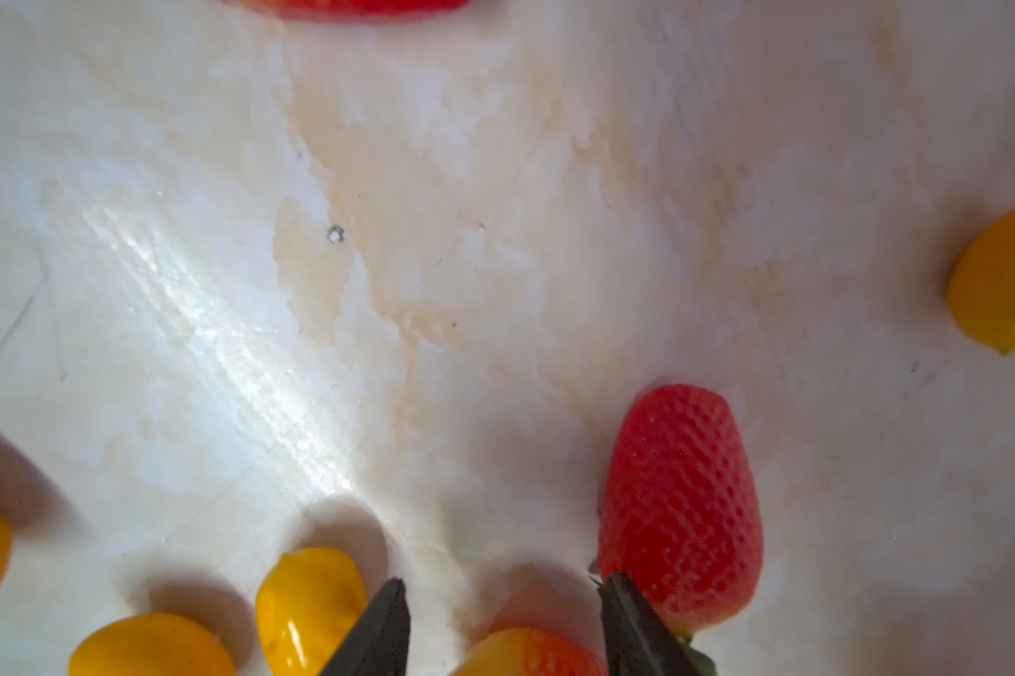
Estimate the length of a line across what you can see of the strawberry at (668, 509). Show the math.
Physical size ≈ 3.7 cm
Edge pixels: (600, 507), (758, 513)
Size in pixels = √((758 − 600)² + (513 − 507)²) = 158 px
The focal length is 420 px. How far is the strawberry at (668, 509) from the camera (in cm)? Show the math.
Distance = focal length × physical size / size in pixels = 420 × 3.7 / 158 = 9.8 cm
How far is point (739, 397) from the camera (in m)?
0.12
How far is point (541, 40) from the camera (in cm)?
8.8
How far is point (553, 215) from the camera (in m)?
0.10
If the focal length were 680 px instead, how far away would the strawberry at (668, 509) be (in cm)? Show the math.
Distance = focal length × physical size / size in pixels = 680 × 3.7 / 158 = 15.9 cm
